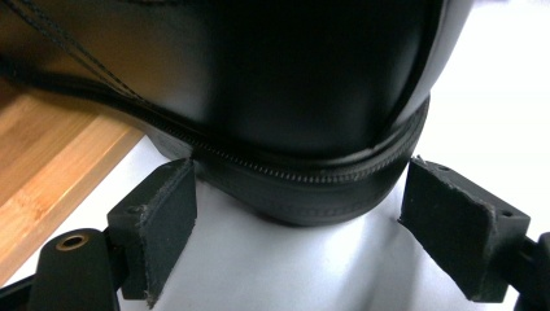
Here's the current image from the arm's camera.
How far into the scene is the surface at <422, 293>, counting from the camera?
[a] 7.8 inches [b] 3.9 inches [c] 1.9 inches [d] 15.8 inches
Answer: b
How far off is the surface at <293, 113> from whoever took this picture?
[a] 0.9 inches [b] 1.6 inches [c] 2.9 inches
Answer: c
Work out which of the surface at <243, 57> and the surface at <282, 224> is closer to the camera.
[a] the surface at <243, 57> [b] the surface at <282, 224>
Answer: a
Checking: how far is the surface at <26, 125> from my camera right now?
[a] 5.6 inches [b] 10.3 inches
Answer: a
